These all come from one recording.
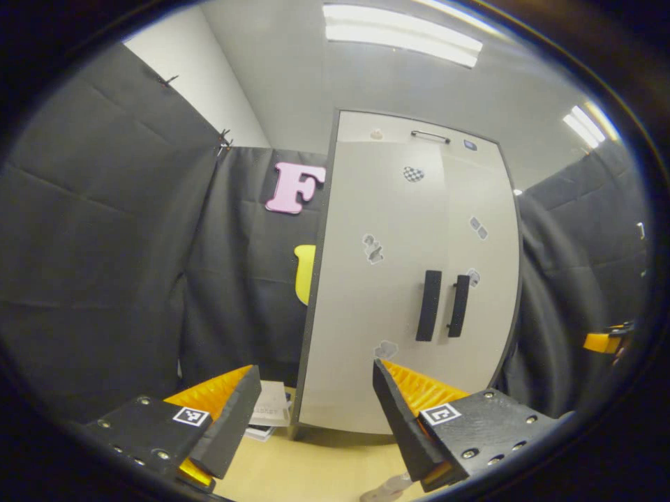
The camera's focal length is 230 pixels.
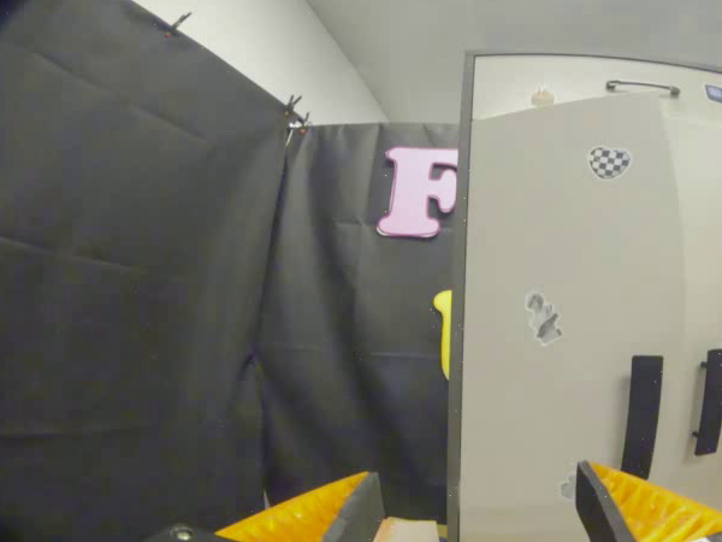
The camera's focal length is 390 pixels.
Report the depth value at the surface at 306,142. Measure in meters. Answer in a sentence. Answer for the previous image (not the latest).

The depth is 2.706 m.

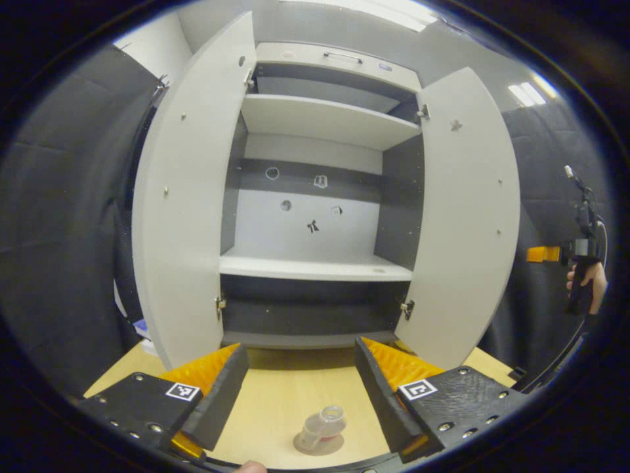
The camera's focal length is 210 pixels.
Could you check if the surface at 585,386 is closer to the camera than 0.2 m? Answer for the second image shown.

No.

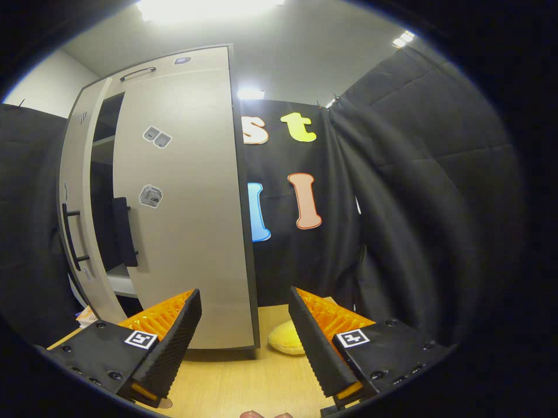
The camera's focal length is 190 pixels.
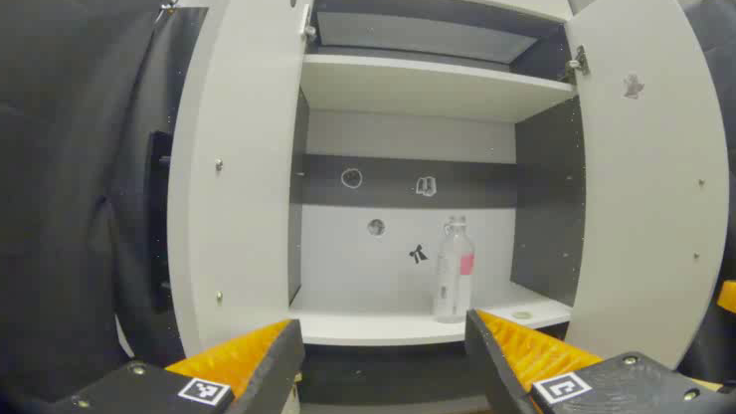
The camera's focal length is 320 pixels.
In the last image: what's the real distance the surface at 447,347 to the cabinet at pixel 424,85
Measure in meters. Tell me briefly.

approx 0.686 m

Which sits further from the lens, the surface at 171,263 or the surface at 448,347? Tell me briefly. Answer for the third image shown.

The surface at 448,347, I'd say.

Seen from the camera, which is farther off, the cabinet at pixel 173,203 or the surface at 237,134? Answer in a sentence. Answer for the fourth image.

The surface at 237,134 lies farther out.

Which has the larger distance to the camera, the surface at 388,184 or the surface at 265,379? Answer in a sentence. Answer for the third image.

The more distant is the surface at 388,184.

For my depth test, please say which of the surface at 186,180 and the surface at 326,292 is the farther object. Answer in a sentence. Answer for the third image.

The surface at 326,292 is the more distant one.

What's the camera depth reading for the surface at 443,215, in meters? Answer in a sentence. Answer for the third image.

It's 0.426 m away.

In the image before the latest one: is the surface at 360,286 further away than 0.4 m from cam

Yes.

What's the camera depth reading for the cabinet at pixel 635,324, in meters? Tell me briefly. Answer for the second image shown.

Roughly 0.330 m.

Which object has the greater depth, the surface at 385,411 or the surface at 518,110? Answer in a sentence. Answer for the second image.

The surface at 385,411 is deeper.

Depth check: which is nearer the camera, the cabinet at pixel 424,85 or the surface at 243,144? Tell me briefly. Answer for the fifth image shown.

The surface at 243,144.

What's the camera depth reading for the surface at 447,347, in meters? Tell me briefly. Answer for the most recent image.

Depth: 0.713 m.

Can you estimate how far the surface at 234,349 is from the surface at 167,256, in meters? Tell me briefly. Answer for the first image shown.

Roughly 0.564 m in a straight line.

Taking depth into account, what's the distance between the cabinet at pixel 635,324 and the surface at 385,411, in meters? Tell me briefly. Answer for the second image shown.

Around 0.764 m, point to point.

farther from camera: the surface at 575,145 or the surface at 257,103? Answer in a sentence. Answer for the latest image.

It's the surface at 575,145.

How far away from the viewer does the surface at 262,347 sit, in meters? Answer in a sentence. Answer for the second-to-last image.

The camera is 0.446 m from the surface at 262,347.

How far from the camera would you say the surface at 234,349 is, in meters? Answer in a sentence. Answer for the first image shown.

It's about 0.844 m away.

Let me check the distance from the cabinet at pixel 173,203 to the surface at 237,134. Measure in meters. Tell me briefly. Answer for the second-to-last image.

Looks like 0.181 m.

